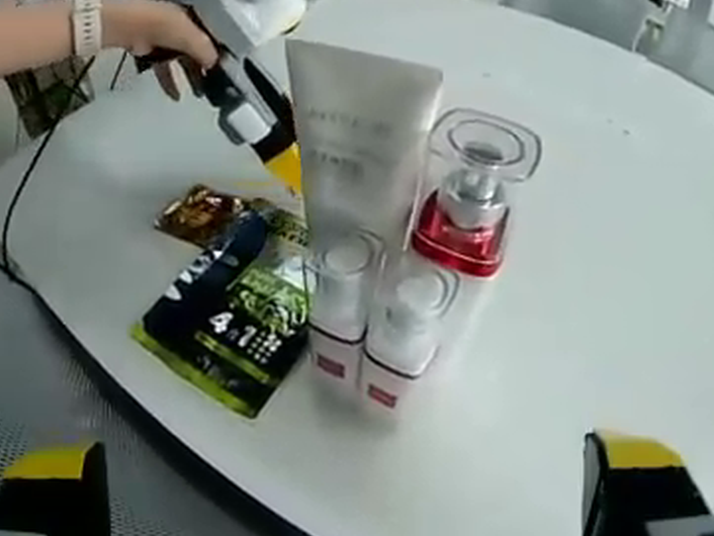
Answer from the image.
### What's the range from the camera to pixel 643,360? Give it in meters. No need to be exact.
approx. 0.25m

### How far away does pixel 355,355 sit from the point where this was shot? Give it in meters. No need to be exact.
approx. 0.18m

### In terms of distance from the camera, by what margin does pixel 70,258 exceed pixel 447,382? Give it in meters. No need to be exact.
approx. 0.06m

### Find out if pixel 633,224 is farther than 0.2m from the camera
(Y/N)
Y

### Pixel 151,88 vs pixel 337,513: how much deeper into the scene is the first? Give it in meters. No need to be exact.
approx. 0.32m

